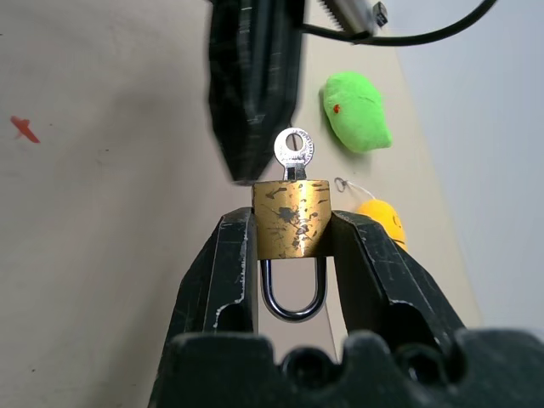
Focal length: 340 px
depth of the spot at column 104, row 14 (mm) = 202
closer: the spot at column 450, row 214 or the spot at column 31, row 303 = spot at column 31, row 303
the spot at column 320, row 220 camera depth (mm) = 104
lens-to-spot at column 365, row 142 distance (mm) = 334
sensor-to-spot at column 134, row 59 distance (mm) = 206
